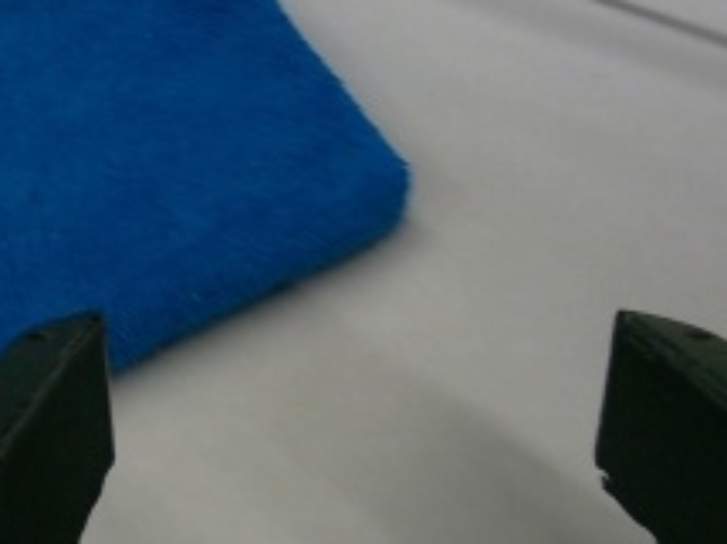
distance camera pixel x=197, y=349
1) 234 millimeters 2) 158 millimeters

2

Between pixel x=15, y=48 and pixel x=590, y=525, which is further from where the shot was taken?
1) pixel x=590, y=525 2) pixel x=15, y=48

2

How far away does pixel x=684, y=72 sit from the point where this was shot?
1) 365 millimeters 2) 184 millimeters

2

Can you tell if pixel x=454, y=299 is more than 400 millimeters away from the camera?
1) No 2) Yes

1

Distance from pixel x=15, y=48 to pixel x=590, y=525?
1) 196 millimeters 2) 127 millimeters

1

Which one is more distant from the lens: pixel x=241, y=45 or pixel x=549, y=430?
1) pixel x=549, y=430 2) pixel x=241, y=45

2

